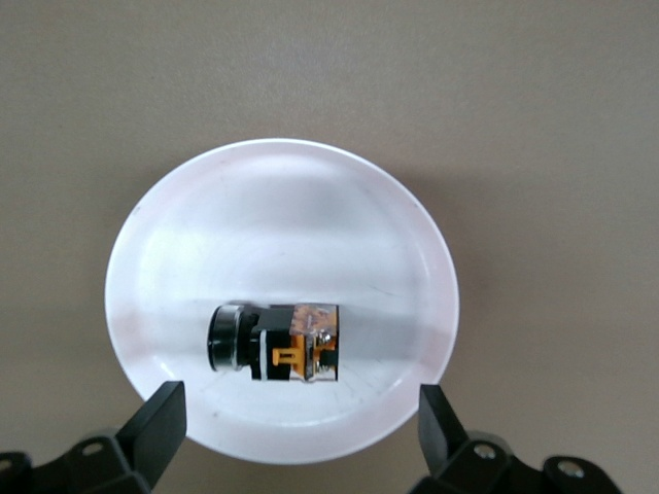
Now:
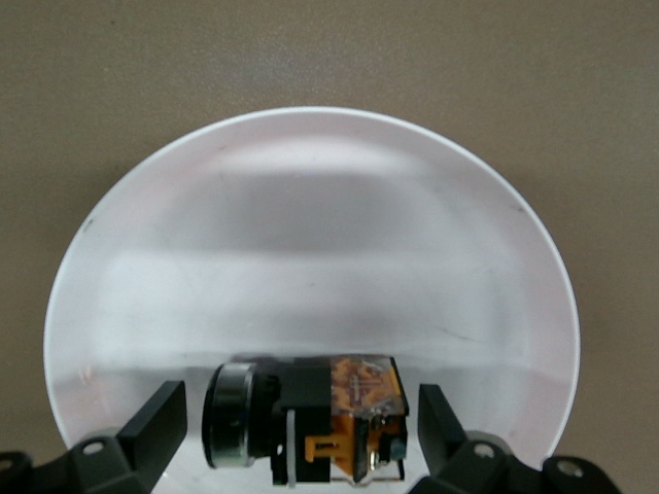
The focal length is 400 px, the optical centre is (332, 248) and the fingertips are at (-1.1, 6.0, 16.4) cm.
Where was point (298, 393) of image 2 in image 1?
[269, 321]
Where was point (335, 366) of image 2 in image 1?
[297, 309]
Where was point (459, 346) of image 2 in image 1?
[384, 299]
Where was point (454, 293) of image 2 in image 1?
[380, 262]
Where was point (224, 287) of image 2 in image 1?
[223, 254]
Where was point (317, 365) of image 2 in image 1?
[285, 308]
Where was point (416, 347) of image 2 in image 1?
[354, 299]
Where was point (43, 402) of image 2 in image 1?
[104, 329]
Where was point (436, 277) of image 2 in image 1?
[367, 250]
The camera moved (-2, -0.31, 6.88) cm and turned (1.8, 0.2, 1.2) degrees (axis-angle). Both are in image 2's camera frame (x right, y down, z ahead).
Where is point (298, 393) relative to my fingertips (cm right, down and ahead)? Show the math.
Match in image 1: (269, 321)
Lens distortion: small
Corrected for the turn = (269, 321) rotated by (-1.8, -0.2, -1.2) degrees = (269, 335)
Disparity in y = 335 − 393 = -58 px
Pixels from centre = 335 − 248 = 87 px
Depth = (focal length × move down − pixels from centre × move ahead) / disparity = (400 × (-0.31) − 87 × 6.88) / (-58) = (-124 − 598.56) / (-58) = -722.56 / (-58) = 12.5 cm
Right of the camera = (x − centre x) × depth / focal length = (298 − 332) × 12.5 / 400 = -1.1 cm
Down from the camera = (y − centre y) × depth / focal length = (393 − 248) × 12.5 / 400 = 4.5 cm
Offset = (right, down, depth) − fingertips = (-1.1, 4.5, 12.5) − (-1.1, 6.0, 16.4) = (0.0, -1.5, -3.9) cm
Between the fingers? no
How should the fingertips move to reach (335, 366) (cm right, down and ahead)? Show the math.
Match in image 1: (297, 309)
Lens distortion: small
Corrected for the turn = (297, 309) rotated by (-1.8, -0.2, -1.2) degrees = (297, 323)
Disparity in y = 323 − 366 = -43 px
Pixels from centre = 323 − 248 = 75 px
Depth = (focal length × move down − pixels from centre × move ahead) / disparity = (400 × (-0.31) − 75 × 6.88) / (-43) = (-124 − 516) / (-43) = -640 / (-43) = 14.9 cm
Right of the camera = (x − centre x) × depth / focal length = (335 − 332) × 14.9 / 400 = 0.1 cm
Down from the camera = (y − centre y) × depth / focal length = (366 − 248) × 14.9 / 400 = 4.4 cm
Offset = (right, down, depth) − fingertips = (0.1, 4.4, 14.9) − (-1.1, 6.0, 16.4) = (1.2, -1.6, -1.5) cm
Between the fingers? maybe
